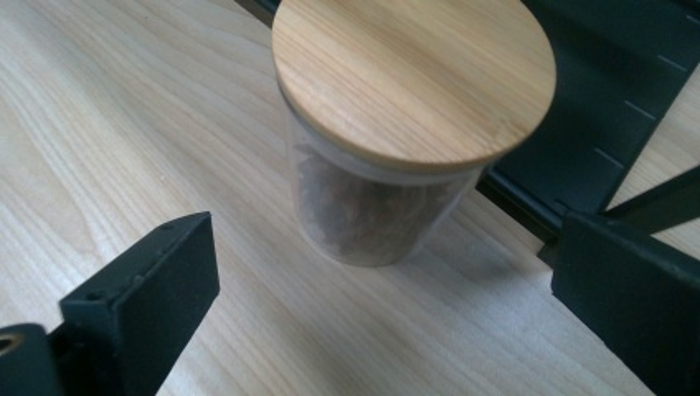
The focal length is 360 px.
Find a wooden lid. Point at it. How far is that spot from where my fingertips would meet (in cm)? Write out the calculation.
Where the fingertips would meet: pixel (377, 218), depth ≈ 11.2 cm
Wooden lid: pixel (416, 78), depth ≈ 7.9 cm
Ahead = object depth − fingertip depth = 7.9 − 11.2 = -3.3 cm
Right of the fingertips ≈ 0.6 cm
Down from the fingertips ≈ -3.3 cm
Total distance = √(ahead² + right² + down²) = √((-3.3)² + 0.6² + (-3.3)²) = 4.7 cm
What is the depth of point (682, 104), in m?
0.203
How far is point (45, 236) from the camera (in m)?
0.141
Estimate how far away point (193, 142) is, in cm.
16.4
